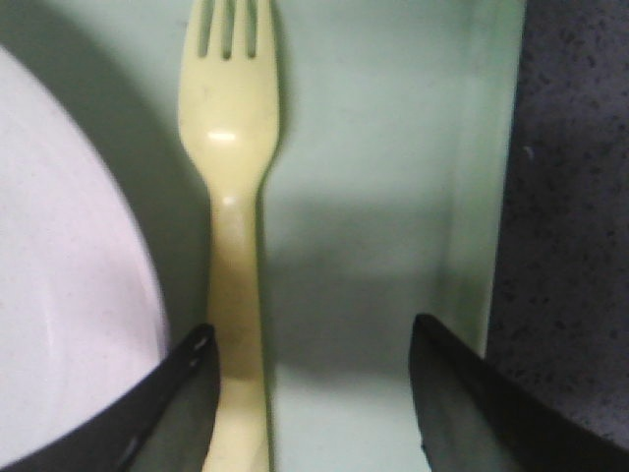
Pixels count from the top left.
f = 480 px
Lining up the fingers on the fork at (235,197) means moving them 2.3 cm left and 3.3 cm up.
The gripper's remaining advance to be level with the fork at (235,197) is 2.2 cm.
